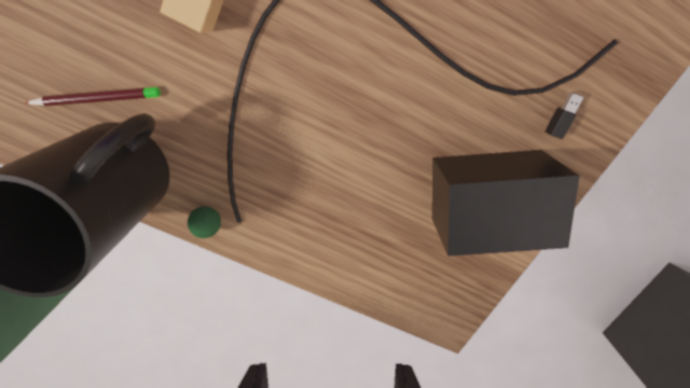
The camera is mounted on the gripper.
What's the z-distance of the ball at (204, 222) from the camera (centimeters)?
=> Estimated at 31.2cm.
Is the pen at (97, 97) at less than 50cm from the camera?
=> Yep.
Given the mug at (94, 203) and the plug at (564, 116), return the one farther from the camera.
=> It's the plug.
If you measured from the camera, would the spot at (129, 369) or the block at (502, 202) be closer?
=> The block at (502, 202).
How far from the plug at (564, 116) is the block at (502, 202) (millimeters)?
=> Estimated: 82mm.
